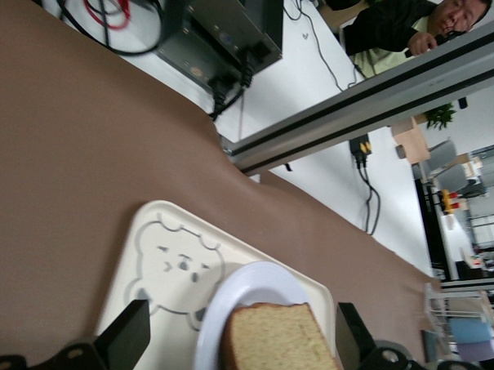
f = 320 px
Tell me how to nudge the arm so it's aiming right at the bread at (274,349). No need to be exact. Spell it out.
right by twenty-one millimetres and down by one hundred six millimetres
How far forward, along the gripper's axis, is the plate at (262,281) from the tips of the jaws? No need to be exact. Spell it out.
two hundred thirteen millimetres
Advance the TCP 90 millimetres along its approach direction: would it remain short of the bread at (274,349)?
yes
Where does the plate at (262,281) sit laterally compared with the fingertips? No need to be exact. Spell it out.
right by eight millimetres
